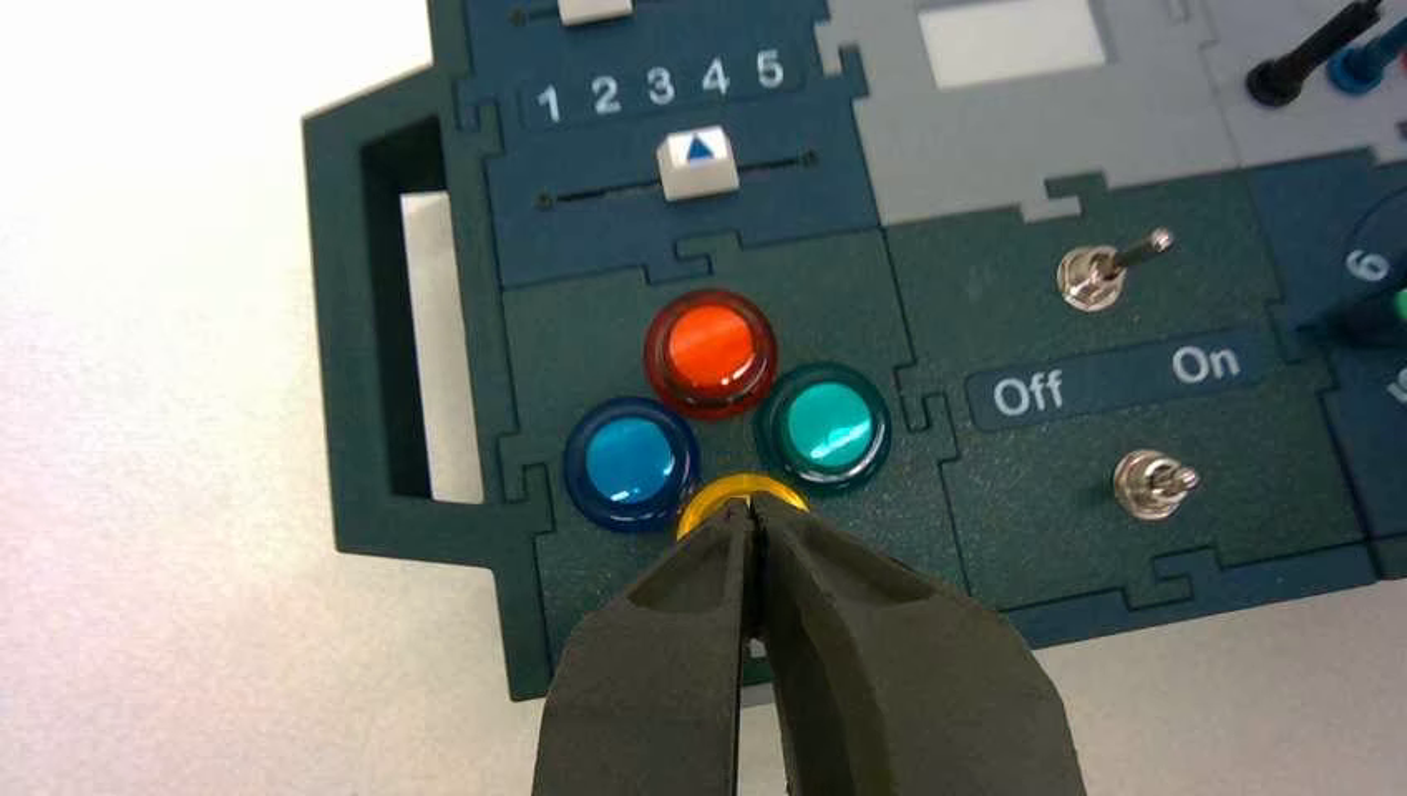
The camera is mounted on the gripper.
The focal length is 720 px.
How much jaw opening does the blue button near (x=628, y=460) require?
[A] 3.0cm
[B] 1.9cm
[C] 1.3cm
A
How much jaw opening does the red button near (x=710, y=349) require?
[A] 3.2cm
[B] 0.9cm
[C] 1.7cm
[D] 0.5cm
A
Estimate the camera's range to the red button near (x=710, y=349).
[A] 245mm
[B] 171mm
B
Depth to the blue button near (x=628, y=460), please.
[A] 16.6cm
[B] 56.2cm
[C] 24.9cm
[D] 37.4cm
A
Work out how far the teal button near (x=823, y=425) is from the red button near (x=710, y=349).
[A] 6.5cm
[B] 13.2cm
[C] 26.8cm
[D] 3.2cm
D
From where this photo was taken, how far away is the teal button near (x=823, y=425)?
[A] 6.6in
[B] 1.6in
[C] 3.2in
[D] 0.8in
A
